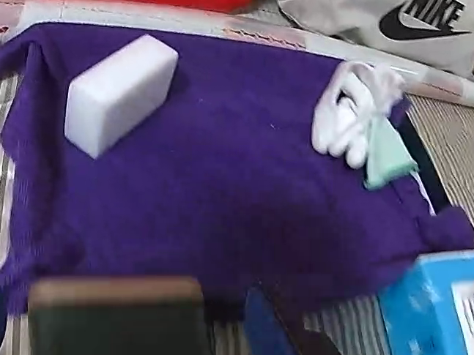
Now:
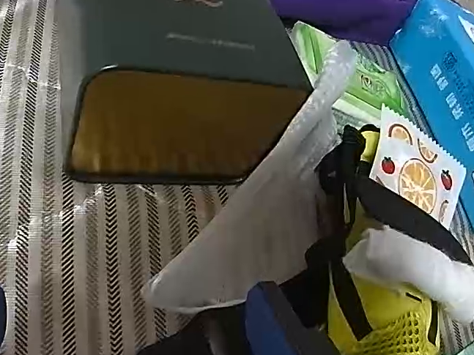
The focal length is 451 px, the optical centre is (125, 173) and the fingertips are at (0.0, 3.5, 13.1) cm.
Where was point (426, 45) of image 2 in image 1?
[411, 317]
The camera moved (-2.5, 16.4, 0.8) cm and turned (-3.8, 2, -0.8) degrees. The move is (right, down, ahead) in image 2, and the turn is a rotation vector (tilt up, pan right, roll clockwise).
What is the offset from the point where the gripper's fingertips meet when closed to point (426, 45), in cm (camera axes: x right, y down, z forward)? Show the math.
Match in image 1: (411, 317)
Lens distortion: too large to triangulate
Depth by eye ≈ 24.1 cm
Right of the camera ≈ 19.9 cm
Down from the camera ≈ -8.5 cm
From the fingertips = (right, down, depth) - fingertips = (19.9, -8.5, 24.1) - (0.0, 3.5, 13.1) = (19.9, -12.0, 11.0) cm
Between the fingers? no
